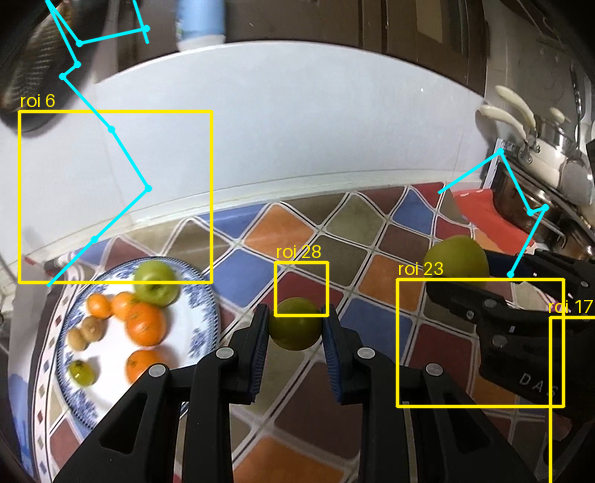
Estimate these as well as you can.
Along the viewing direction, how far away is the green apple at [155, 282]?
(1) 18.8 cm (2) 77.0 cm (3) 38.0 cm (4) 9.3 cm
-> (1) 18.8 cm
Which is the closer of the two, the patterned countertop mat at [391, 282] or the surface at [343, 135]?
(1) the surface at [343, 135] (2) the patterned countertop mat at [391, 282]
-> (2) the patterned countertop mat at [391, 282]
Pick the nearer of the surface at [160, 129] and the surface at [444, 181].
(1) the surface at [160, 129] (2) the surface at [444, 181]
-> (1) the surface at [160, 129]
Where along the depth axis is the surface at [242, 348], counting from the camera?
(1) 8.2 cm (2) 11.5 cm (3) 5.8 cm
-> (1) 8.2 cm
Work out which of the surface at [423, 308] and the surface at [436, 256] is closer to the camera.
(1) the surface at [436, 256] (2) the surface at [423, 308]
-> (1) the surface at [436, 256]
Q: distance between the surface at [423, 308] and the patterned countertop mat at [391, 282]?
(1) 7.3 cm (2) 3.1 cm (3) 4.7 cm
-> (3) 4.7 cm
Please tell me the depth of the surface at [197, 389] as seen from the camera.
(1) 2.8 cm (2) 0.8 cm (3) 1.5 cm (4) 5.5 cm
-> (4) 5.5 cm
